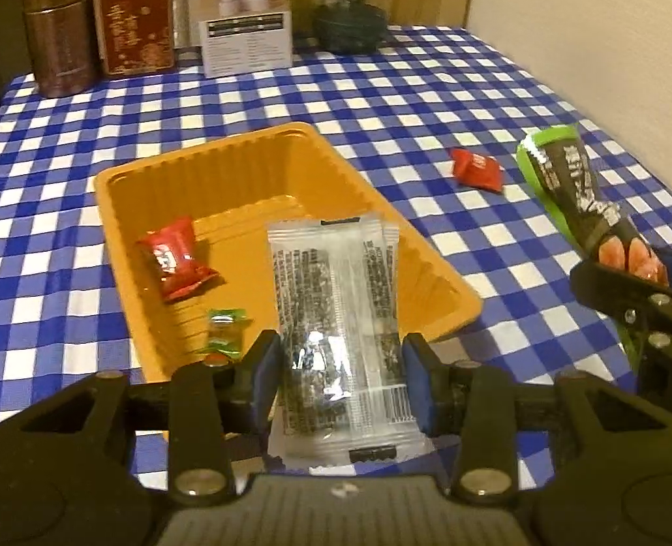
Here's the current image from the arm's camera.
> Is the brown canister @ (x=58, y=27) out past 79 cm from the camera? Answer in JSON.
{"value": false}
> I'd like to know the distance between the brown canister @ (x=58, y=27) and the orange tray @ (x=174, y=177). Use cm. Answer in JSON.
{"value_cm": 37.1}
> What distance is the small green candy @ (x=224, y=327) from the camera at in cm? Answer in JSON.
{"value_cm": 35.5}
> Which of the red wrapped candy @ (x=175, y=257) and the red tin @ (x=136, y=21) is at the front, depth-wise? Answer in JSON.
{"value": "red wrapped candy"}
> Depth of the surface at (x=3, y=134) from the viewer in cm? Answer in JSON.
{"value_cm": 52.7}
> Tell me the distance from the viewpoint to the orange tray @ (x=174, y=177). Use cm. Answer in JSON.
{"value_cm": 42.0}
